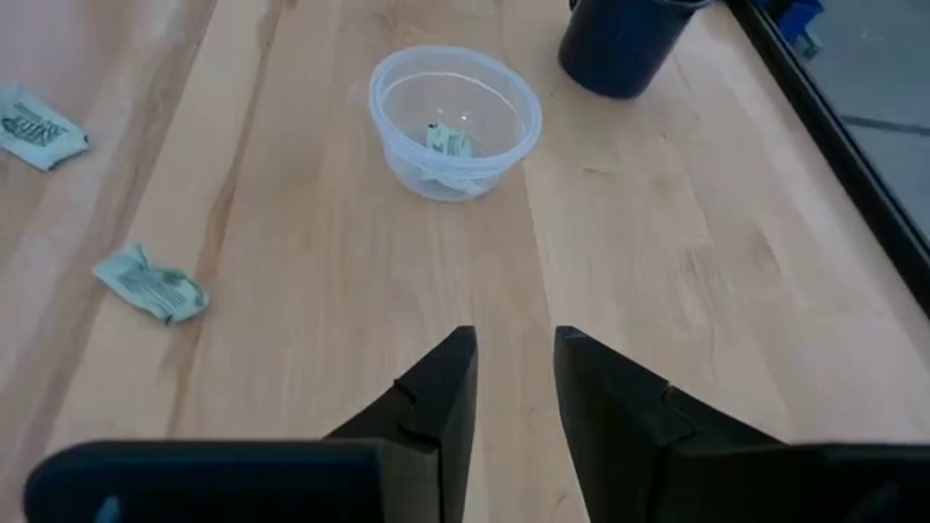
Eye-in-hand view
1. How far does the green-white packet located at (160, 289) sit to either side of the jaws in metres?
left 0.162
